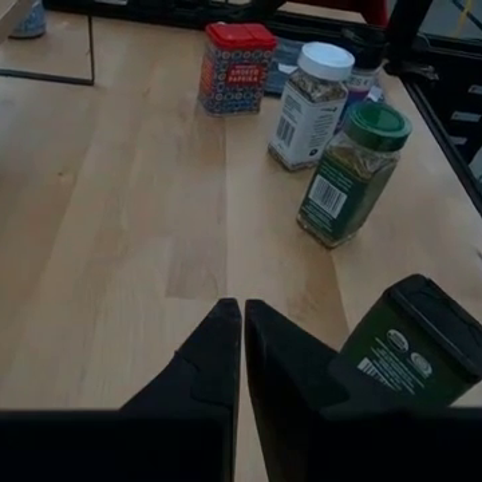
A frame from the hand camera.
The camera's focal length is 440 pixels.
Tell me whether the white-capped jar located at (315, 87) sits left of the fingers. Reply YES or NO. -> NO
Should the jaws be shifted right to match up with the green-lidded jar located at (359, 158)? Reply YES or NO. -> YES
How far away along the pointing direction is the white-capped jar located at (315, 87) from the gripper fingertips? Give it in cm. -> 28.8 cm along the approach axis.
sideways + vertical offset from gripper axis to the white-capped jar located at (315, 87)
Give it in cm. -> Go 8.2 cm right and 5.5 cm up.
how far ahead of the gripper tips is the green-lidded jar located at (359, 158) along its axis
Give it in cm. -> 20.3 cm in the pointing direction.
